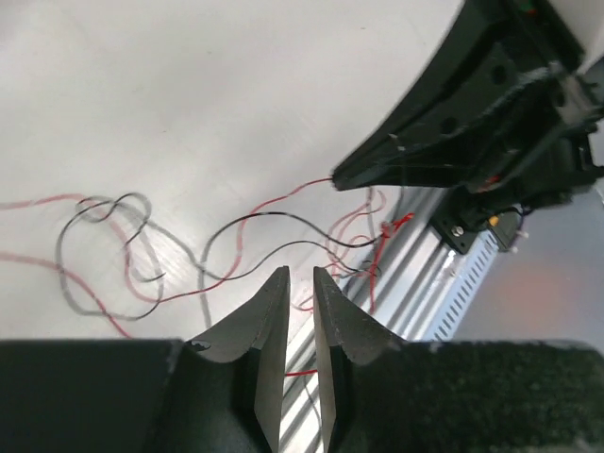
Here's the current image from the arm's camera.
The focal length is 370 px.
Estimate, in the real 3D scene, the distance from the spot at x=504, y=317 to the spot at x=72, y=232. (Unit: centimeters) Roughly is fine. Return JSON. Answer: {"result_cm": 52}
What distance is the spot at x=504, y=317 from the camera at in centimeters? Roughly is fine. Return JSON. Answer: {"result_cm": 50}
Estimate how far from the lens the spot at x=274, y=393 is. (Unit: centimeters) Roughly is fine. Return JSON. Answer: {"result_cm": 10}
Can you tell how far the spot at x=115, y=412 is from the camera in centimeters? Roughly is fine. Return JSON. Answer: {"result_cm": 3}
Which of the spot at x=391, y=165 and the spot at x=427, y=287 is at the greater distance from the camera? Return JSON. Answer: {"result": "spot at x=427, y=287"}
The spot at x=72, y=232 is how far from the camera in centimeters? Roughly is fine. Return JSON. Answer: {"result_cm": 30}
